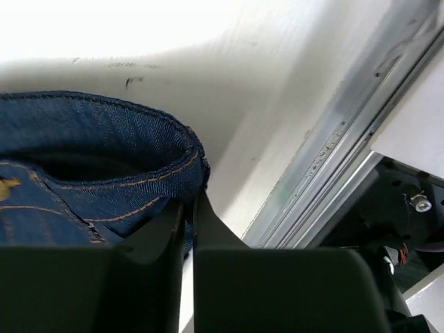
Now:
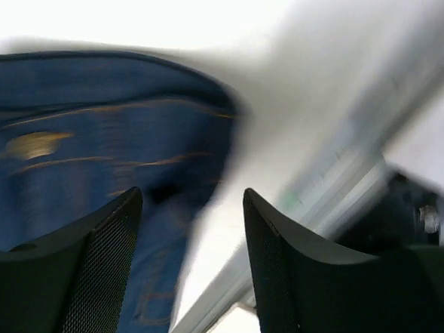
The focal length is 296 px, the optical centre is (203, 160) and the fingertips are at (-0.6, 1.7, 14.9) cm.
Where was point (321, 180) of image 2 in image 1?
[313, 172]
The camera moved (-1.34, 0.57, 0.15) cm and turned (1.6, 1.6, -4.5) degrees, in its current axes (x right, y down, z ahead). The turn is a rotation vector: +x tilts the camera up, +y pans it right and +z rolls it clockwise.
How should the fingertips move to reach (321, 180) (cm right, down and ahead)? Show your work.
Same point in image 1: (313, 172)
Lens distortion: small
With the camera's turn undone = (313, 172) rotated by (-1.6, -1.6, 4.5) degrees = (302, 188)
Disparity in x = 302 - 321 = -19 px
Pixels from centre = 302 - 203 = 99 px
Depth = (focal length · move right - pixels from centre · move ahead) / disparity = (296 · (-1.34) - 99 · 0.15) / (-19) = (-396.64 - 14.85) / (-19) = -411.49 / (-19) = 21.7 cm
Right of the camera = (x - centre x) · depth / focal length = (321 - 203) · 21.7 / 296 = 8.7 cm
Down from the camera = (y - centre y) · depth / focal length = (180 - 160) · 21.7 / 296 = 1.5 cm
Offset = (right, down, depth) - fingertips = (8.7, 1.5, 21.7) - (-0.6, 1.7, 14.9) = (9.3, -0.2, 6.8) cm
Between the fingers? no
